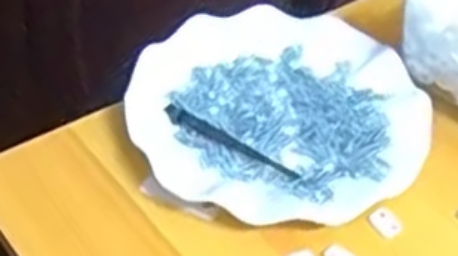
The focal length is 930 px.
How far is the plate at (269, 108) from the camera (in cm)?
59.1
